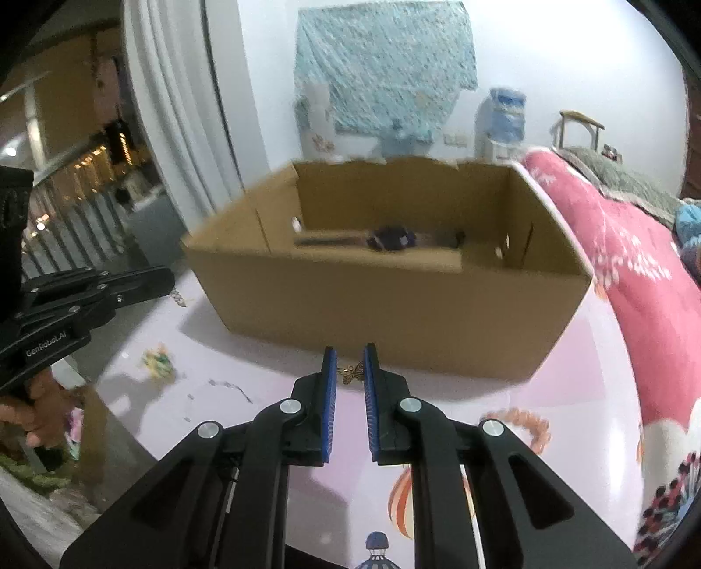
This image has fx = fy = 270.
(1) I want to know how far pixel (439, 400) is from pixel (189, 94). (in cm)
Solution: 182 centimetres
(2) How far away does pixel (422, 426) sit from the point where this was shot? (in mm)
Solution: 67 millimetres
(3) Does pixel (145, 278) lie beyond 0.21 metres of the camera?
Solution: no
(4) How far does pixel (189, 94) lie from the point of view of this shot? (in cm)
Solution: 106 centimetres
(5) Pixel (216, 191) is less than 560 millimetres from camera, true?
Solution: no
